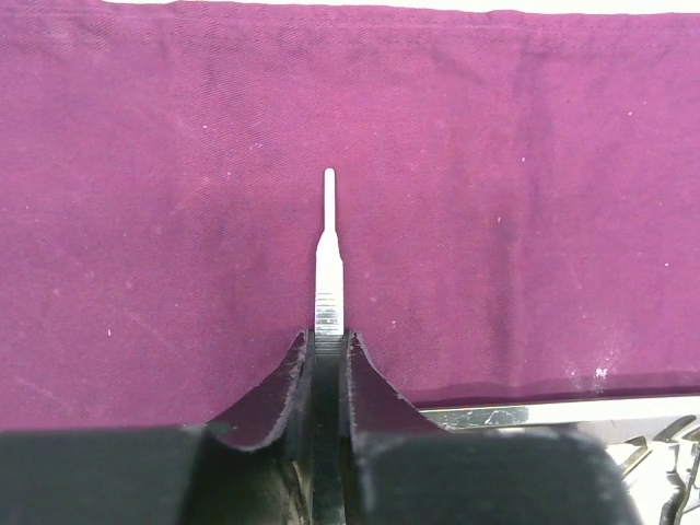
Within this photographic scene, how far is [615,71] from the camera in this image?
165 mm

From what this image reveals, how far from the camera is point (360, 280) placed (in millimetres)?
153

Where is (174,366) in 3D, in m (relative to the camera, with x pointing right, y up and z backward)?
(-0.062, -0.034, -0.144)

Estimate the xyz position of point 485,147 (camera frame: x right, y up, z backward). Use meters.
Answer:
(0.048, 0.044, -0.158)

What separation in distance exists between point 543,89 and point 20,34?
7.22 inches

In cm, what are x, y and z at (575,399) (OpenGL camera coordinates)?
(8.4, -5.1, -16.3)

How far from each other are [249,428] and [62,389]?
107mm

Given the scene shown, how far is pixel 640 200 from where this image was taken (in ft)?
0.547

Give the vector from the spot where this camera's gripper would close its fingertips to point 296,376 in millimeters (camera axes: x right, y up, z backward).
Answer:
(-6, -2, 48)

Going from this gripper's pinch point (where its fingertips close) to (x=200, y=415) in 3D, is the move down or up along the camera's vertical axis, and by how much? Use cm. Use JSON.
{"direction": "down", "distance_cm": 2.7}

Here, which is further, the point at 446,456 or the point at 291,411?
the point at 291,411

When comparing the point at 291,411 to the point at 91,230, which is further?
the point at 91,230

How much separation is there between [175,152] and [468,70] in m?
0.110

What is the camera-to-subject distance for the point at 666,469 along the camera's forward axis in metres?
0.167

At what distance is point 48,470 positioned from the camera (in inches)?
1.22

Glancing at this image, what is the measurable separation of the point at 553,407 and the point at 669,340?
0.056 meters

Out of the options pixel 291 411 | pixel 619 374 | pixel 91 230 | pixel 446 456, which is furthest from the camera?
pixel 619 374

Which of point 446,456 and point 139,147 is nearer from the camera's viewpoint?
point 446,456

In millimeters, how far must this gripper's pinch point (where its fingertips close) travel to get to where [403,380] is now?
31

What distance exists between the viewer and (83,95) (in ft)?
0.464

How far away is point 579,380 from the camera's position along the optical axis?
6.44 inches

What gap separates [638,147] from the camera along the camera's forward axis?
0.167 metres

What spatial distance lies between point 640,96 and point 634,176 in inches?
1.25

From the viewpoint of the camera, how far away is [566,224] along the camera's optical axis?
0.534ft

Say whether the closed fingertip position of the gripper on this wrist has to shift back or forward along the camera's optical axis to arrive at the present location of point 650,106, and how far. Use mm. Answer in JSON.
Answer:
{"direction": "forward", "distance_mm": 19}

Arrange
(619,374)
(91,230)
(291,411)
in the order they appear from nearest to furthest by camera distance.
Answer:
(291,411) → (91,230) → (619,374)

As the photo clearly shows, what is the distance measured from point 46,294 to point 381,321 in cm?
11.3
